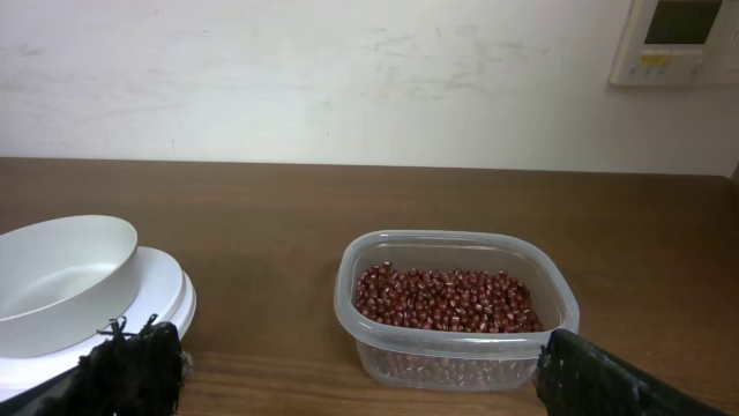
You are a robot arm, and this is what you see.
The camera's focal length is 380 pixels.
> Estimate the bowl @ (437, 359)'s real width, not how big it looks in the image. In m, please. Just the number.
0.154
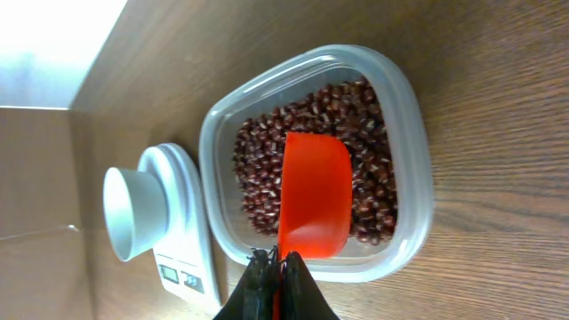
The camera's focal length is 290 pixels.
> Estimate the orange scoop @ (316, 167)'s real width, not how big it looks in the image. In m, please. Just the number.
0.028
